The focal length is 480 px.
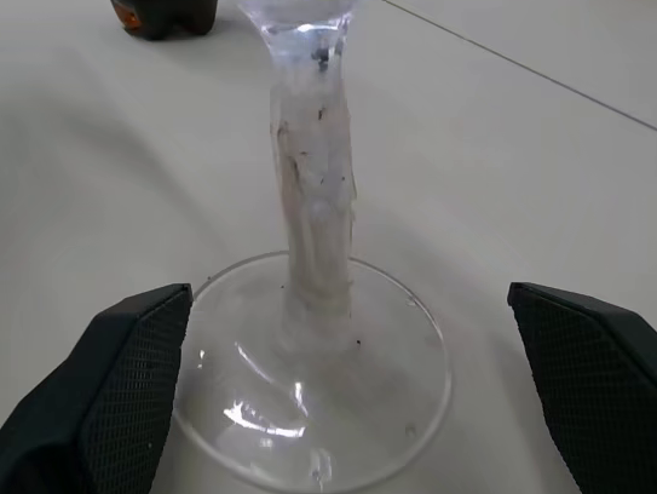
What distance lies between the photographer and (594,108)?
0.23 meters

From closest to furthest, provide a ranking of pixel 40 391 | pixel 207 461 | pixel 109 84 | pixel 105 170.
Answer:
pixel 40 391
pixel 207 461
pixel 105 170
pixel 109 84

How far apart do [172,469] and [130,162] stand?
118mm

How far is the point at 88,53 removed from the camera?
0.797 ft

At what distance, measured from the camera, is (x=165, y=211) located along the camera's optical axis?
0.507 ft

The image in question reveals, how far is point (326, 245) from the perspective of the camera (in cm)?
10.3

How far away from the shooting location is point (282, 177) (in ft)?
0.23

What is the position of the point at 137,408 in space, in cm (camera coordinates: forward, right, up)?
(6.9, -2.9, -2.4)

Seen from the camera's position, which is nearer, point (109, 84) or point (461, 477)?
point (461, 477)

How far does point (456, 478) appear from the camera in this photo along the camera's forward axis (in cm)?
9.7

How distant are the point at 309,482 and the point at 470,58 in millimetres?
240

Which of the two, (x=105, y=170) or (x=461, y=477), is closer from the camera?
(x=461, y=477)

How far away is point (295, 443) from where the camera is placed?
10.1cm

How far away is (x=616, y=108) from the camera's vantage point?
23.4cm

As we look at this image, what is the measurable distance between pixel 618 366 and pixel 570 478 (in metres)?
0.04

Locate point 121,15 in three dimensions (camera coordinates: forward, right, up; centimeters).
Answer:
(24.9, -11.1, 12.4)

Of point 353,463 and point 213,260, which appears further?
point 213,260

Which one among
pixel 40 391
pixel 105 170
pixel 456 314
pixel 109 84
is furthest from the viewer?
pixel 109 84

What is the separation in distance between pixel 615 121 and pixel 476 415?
0.18m

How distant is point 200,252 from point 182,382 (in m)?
0.04

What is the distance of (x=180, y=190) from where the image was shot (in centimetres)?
16.3

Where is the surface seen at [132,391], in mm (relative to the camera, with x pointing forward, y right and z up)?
(67, -29, -21)

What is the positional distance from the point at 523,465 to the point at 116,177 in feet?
0.50
